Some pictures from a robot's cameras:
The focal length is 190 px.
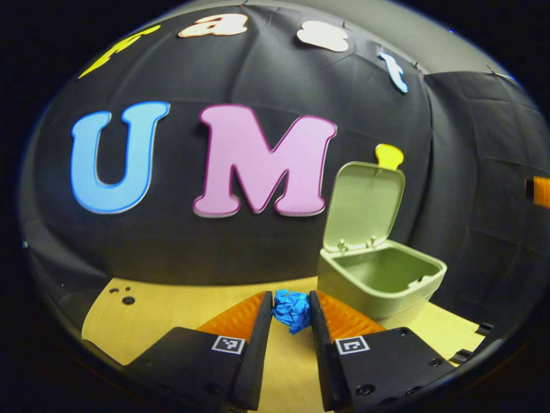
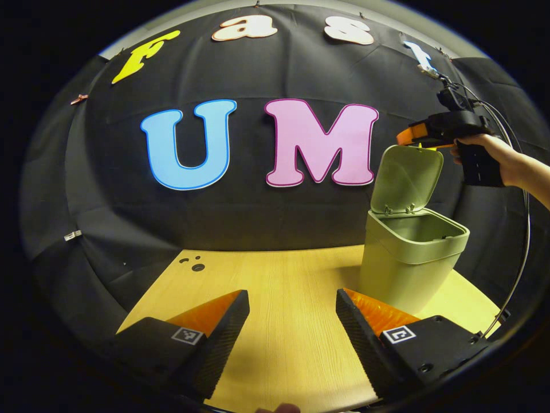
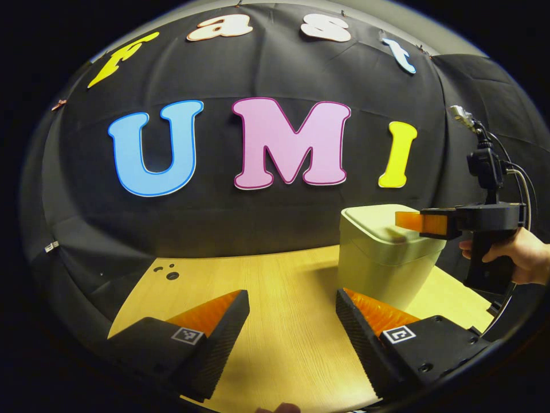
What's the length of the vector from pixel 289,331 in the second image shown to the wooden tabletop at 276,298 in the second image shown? 13.0 cm
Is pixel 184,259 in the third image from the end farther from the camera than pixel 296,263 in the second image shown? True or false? false
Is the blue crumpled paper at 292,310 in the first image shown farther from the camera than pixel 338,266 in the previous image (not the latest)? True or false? false
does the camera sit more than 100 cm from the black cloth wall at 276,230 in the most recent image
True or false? false
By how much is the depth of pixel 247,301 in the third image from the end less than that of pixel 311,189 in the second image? 43.4 cm
